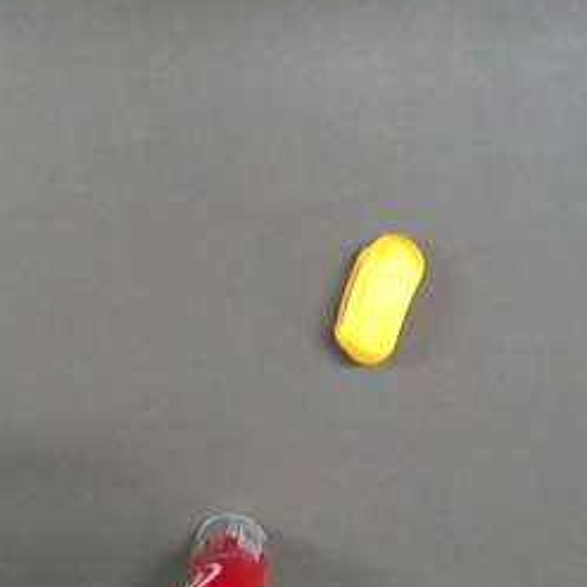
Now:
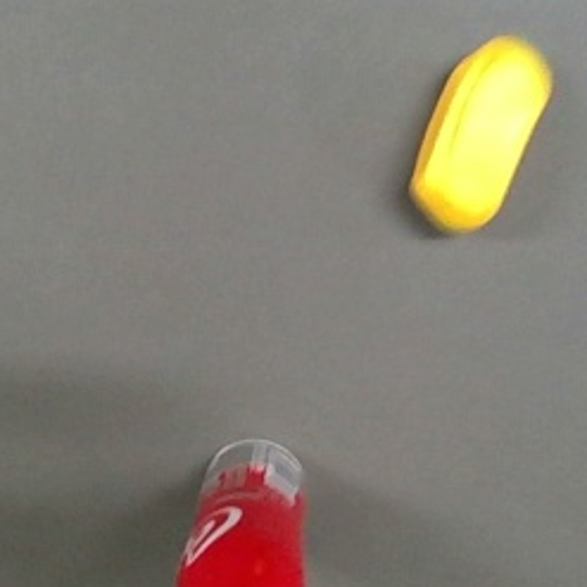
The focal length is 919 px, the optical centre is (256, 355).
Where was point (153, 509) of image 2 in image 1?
[155, 568]
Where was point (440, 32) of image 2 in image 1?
[350, 225]
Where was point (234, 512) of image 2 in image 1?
[216, 566]
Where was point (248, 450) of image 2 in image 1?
[225, 522]
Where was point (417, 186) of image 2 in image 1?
[337, 333]
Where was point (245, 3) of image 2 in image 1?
[214, 209]
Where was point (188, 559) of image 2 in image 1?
out of view
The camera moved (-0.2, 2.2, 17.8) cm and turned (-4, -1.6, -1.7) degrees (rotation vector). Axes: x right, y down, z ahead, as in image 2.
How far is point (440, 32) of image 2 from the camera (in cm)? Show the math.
Same point in image 1: (350, 225)
Lens distortion: small
Without the rotation = (350, 225) rotated by (4, 1.6, 1.7) degrees = (382, 162)
Shift in y = 162 - 32 = 130 px
Pixels from centre = 162 - 355 = -193 px
Depth = (focal length × move down - pixels from centre × move ahead) / shift = (919 × 2.2 - (-193) × 17.8) / 130 = (2021.8 - (-3435.4)) / 130 = 5457.2 / 130 = 42.0 cm
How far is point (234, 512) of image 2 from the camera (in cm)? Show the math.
Same point in image 1: (216, 566)
Lens distortion: small
Without the rotation = (216, 566) rotated by (4, 1.6, 1.7) degrees = (237, 498)
Shift in y = 498 - 512 = -14 px
Pixels from centre = 498 - 355 = 143 px
Depth = (focal length × move down - pixels from centre × move ahead) / shift = (919 × 2.2 - 143 × 17.8) / (-14) = (2021.8 - 2545.4) / (-14) = -523.6 / (-14) = 37.4 cm
